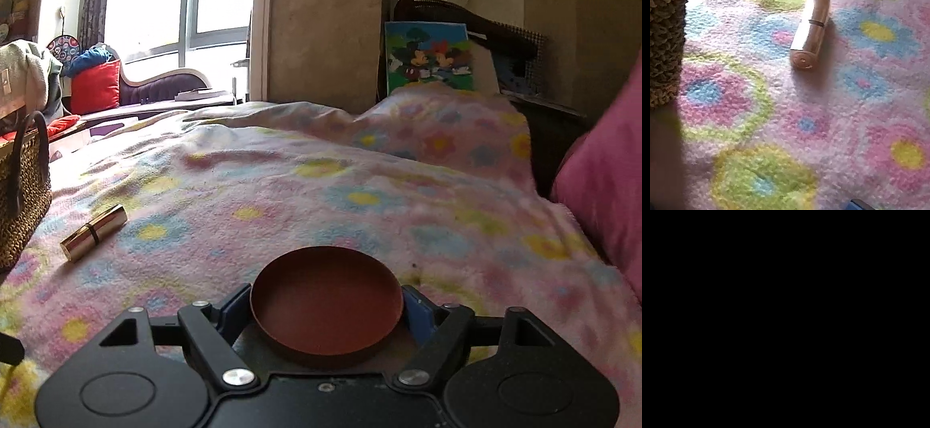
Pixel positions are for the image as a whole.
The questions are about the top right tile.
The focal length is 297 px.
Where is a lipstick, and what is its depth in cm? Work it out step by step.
Position in the image: (810, 32)
Endpoints: (797, 28), (824, 36)
Apparent size = √((824 - 797)² + (36 - 28)²) = 28 px
Physical size ≈ 1.9 cm
Distance = focal length × physical size / apparent size = 297 × 1.9 / 28 = 20.2 cm
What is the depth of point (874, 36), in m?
0.21
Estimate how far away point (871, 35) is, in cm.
21.2
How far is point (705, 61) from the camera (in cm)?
19.3
